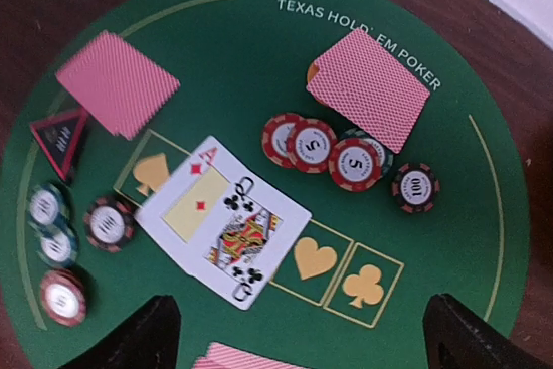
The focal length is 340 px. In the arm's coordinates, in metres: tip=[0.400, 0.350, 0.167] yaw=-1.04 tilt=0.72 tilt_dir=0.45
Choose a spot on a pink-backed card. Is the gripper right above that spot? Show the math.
Pink-backed card: pixel (362, 81)
Spot straight below the gripper: (288, 275)
Gap right in the picture ≈ 0.062 m
Gap up in the picture ≈ 0.148 m
Picture right, in the arm's axes = (cos(yaw), sin(yaw)) = (cos(-1.04), sin(-1.04)) = (0.506, -0.862)
Picture up, in the arm's axes = (-sin(yaw), cos(yaw)) = (0.862, 0.506)
Move = gap right * picture right + gap up * picture up = 0.062 * (0.506, -0.862) + 0.148 * (0.862, 0.506) = (0.159, 0.021) m
Target = tip + move = (0.400, 0.350) + (0.159, 0.021) = (0.559, 0.371) m
Length of the move = sqrt(0.159^2 + 0.021^2) = 0.160 m
Lined up (within 0.02 m)? 0.160 >= 0.02, so no
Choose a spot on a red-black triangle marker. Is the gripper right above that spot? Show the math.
Red-black triangle marker: pixel (60, 134)
Spot straight below the gripper: (288, 275)
Gap right in the picture ≈ -0.186 m
Gap up in the picture ≈ 0.101 m
Picture right, in the arm's axes = (cos(yaw), sin(yaw)) = (cos(-1.04), sin(-1.04)) = (0.506, -0.862)
Picture up, in the arm's axes = (-sin(yaw), cos(yaw)) = (0.862, 0.506)
Move = gap right * picture right + gap up * picture up = -0.186 * (0.506, -0.862) + 0.101 * (0.862, 0.506) = (-0.007, 0.211) m
Target = tip + move = (0.400, 0.350) + (-0.007, 0.211) = (0.393, 0.561) m
Length of the move = sqrt((-0.007)^2 + 0.211^2) = 0.211 m
Lined up (within 0.02 m)? 0.211 >= 0.02, so no
